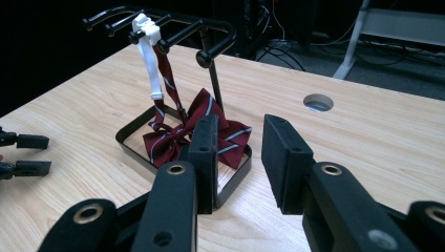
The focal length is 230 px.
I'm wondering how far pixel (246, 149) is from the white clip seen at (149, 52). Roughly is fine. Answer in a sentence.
Taking depth into account, the white clip seen at (149, 52) and pixel (246, 149) are 0.17 m apart.
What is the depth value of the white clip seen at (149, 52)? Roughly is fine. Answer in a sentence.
In camera coordinates, the white clip seen at (149, 52) has a depth of 0.24 m.
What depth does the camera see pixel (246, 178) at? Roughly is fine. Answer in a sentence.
Measured from the camera, pixel (246, 178) is 0.30 m away.
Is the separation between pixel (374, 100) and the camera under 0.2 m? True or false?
false
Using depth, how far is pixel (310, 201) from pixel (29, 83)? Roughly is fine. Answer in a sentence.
The estimated distance from pixel (29, 83) to pixel (310, 201) is 0.97 m.
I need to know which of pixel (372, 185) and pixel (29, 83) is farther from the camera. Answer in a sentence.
Between pixel (372, 185) and pixel (29, 83), the more distant from the lens is pixel (29, 83).
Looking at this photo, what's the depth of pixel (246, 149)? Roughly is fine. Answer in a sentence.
The camera is separated from pixel (246, 149) by 0.31 m.
